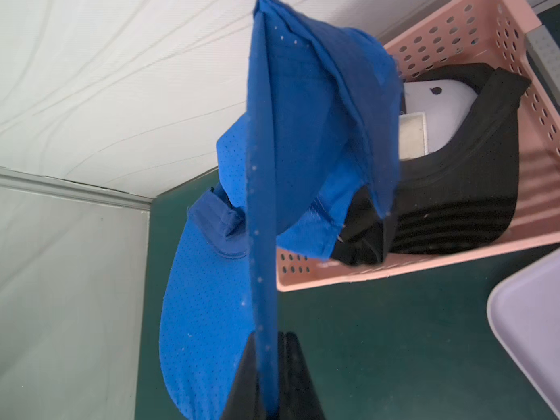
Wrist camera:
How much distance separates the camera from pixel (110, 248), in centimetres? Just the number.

68.8

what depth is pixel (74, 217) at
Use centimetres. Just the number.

63.7

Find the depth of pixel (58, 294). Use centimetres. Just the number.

59.1

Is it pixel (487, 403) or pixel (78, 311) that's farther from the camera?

pixel (78, 311)

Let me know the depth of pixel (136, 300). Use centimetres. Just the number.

71.7

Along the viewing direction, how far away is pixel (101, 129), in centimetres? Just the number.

46.1

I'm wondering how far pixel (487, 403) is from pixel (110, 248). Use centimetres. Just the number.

76.0

